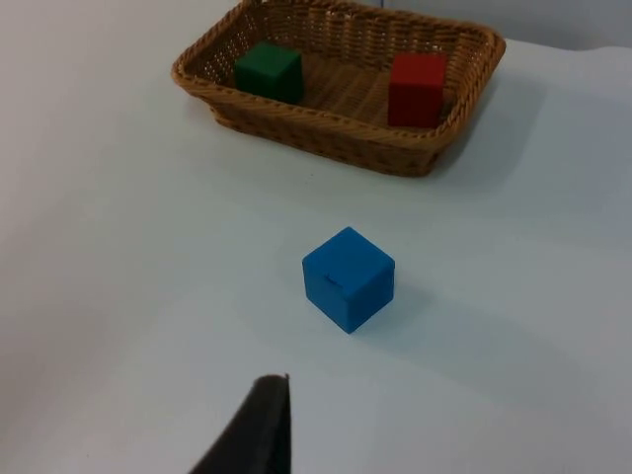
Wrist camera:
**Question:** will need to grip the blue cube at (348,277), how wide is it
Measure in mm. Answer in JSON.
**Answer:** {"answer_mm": 67}

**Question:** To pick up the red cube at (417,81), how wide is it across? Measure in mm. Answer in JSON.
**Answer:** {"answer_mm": 50}

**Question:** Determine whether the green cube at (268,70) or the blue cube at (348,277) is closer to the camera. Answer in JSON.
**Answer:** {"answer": "blue cube"}

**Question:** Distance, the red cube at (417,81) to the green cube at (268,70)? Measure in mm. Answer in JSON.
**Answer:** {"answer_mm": 144}

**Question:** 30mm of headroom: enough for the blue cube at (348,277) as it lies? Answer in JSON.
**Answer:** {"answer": false}

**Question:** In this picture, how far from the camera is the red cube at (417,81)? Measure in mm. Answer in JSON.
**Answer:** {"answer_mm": 555}

